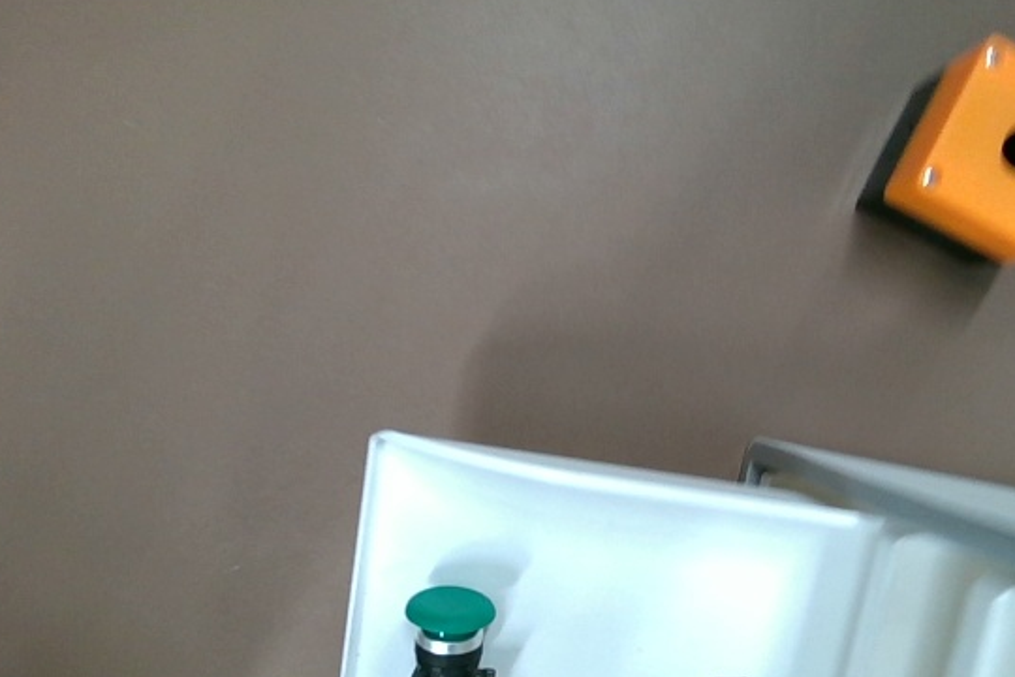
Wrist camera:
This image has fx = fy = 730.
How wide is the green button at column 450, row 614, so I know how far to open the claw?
around 1.4 inches
